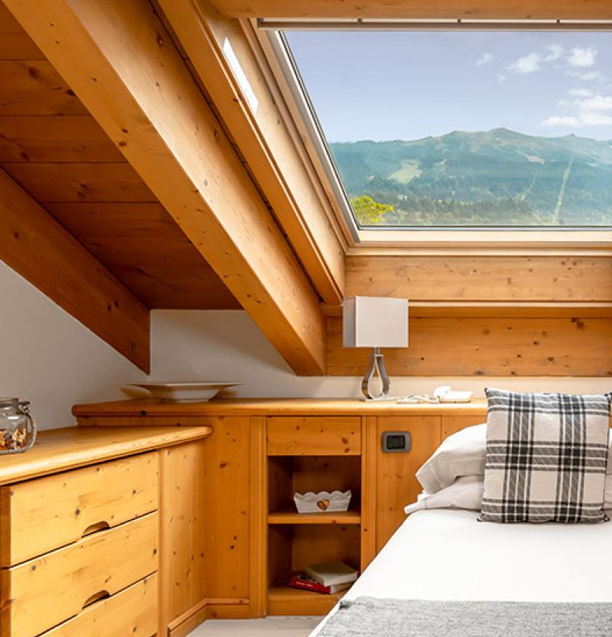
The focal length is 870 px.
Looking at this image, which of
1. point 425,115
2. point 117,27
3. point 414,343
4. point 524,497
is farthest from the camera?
point 414,343

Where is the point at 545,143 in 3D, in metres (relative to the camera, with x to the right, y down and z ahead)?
(0.88, -0.64, 3.18)

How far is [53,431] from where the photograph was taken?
3.09 m

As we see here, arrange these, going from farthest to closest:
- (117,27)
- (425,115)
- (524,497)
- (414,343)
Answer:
1. (414,343)
2. (425,115)
3. (524,497)
4. (117,27)

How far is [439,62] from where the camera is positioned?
2.93 m

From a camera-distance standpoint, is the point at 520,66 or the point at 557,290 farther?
the point at 557,290

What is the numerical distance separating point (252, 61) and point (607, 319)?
6.34ft

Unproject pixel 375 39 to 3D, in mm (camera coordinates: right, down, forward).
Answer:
(228, -914, 2860)

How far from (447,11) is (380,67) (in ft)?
2.38

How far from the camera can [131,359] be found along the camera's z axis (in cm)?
375

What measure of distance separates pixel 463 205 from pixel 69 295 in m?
1.57

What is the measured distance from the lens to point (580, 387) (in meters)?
3.64

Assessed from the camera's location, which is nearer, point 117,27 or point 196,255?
point 117,27

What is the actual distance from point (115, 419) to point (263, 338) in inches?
32.2

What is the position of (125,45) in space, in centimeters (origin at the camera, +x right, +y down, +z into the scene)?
(-44, -66, 213)

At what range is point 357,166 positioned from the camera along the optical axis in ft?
10.8

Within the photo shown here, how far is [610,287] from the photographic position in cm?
353

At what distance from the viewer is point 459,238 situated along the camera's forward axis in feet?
11.7

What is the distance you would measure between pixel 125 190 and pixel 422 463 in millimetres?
1459

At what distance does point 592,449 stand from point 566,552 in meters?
0.52

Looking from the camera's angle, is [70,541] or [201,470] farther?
[201,470]

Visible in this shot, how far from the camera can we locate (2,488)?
6.66ft

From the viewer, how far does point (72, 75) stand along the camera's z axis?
213 centimetres
